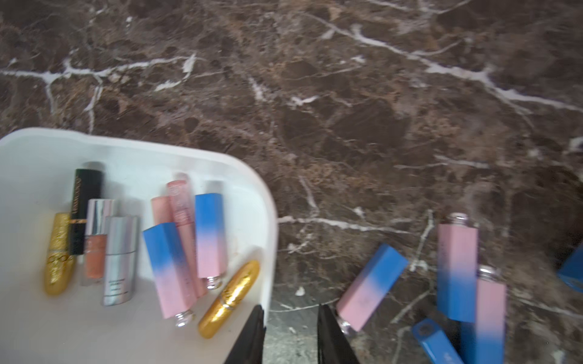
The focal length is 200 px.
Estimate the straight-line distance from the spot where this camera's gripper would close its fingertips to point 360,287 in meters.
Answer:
0.101

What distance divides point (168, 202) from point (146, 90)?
12.6cm

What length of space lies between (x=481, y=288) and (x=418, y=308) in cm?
5.0

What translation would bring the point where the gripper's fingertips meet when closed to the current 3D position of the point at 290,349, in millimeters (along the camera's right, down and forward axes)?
(1, 93, 93)

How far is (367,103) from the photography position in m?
0.205

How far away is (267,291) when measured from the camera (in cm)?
13.2

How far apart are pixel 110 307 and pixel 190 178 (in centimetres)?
14.4

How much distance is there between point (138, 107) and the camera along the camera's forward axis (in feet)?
0.745

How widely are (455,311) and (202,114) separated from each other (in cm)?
28.3

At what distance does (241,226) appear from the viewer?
201 millimetres

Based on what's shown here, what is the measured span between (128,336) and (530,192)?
38.1 cm

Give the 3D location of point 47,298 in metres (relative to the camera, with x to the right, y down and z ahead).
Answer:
(-0.235, 0.105, 0.198)

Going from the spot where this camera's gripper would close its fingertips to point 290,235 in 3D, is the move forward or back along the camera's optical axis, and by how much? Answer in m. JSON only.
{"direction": "forward", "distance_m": 0.104}

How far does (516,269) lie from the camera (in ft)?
0.585

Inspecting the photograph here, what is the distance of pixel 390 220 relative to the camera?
0.192 metres

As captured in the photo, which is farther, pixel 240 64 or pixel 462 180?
pixel 240 64

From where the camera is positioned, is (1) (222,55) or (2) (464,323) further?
(1) (222,55)

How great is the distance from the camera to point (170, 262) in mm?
170

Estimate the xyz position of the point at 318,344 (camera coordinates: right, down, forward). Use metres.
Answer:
(0.012, 0.061, 0.082)

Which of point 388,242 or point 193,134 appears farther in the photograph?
point 193,134

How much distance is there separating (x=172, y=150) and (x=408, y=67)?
22.9 cm

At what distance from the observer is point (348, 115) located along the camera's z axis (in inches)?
8.09

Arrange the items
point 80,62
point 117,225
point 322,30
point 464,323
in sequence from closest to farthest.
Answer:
point 464,323 → point 117,225 → point 322,30 → point 80,62

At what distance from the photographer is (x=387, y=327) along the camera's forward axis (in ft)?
0.600

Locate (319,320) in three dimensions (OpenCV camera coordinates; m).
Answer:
(0.012, 0.051, 0.081)

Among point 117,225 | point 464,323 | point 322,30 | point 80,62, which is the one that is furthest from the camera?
point 80,62

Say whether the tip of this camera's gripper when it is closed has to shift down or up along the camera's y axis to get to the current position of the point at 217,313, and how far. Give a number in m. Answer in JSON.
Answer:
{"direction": "down", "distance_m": 0.057}
